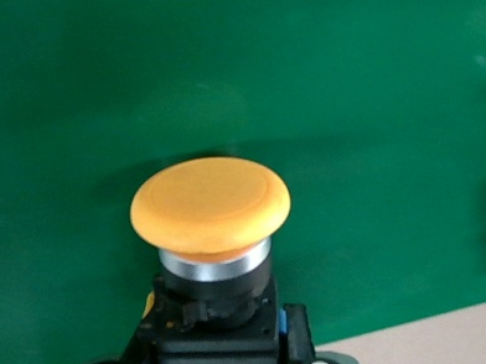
Operator: Give me the longest visible dimension of the yellow button at column 210, row 207.
Robot: about 0.041 m
